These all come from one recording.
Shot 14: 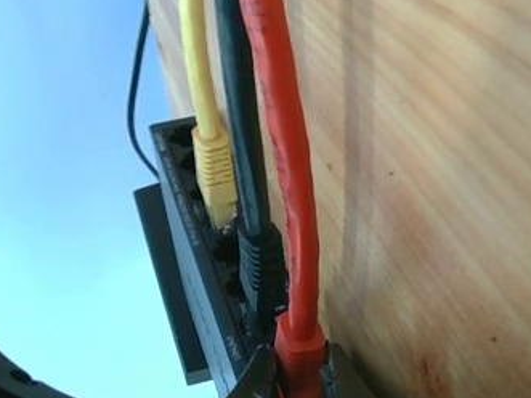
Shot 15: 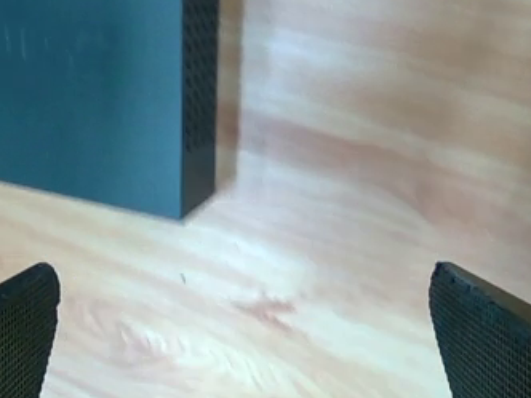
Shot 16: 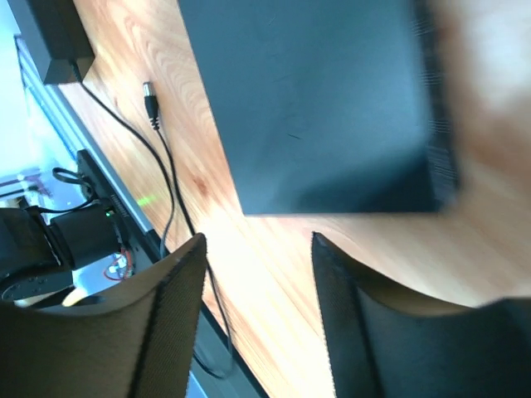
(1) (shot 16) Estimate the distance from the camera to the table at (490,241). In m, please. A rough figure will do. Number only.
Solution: 0.11
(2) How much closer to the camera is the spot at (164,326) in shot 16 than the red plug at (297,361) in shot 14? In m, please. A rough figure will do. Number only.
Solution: 0.05
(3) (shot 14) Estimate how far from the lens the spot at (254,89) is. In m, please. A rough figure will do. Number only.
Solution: 0.13
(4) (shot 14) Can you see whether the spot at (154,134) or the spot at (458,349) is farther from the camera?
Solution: spot at (154,134)
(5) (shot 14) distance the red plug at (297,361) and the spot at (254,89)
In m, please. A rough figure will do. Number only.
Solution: 0.06
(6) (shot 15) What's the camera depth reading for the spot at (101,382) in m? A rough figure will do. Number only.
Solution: 0.27
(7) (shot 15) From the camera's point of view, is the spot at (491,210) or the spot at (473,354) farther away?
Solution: spot at (491,210)
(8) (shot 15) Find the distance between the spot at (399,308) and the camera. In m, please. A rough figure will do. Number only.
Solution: 0.20
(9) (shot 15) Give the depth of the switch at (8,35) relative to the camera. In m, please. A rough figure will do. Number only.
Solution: 0.19
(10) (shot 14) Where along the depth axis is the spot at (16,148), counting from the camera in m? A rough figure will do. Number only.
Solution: 0.47
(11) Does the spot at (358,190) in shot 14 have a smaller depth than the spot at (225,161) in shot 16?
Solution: Yes
